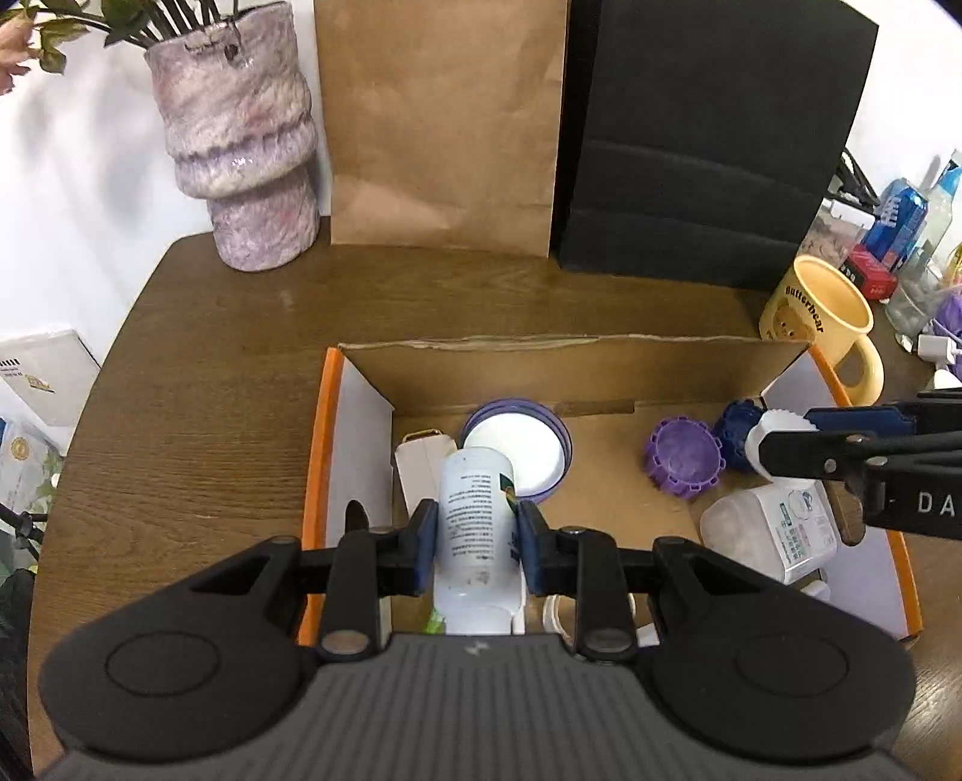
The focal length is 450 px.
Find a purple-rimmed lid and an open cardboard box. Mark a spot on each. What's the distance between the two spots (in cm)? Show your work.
Purple-rimmed lid: at (544, 444), depth: about 27.8 cm
Open cardboard box: at (541, 367), depth: about 27.0 cm
Difference in the image plane: about 4.8 cm
Depth difference = 27.8 - 27.0 = 0.8 cm
Straight-line distance = sqrt(difference in the image plane^2 + depth difference^2) = sqrt(4.8^2 + 0.8^2) = 4.9 cm
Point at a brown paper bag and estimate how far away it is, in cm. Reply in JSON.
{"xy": [445, 120], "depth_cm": 31.5}
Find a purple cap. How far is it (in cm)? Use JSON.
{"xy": [682, 457], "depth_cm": 26.3}
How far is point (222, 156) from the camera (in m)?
0.27
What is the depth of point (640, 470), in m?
0.28
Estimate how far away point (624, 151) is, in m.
0.30
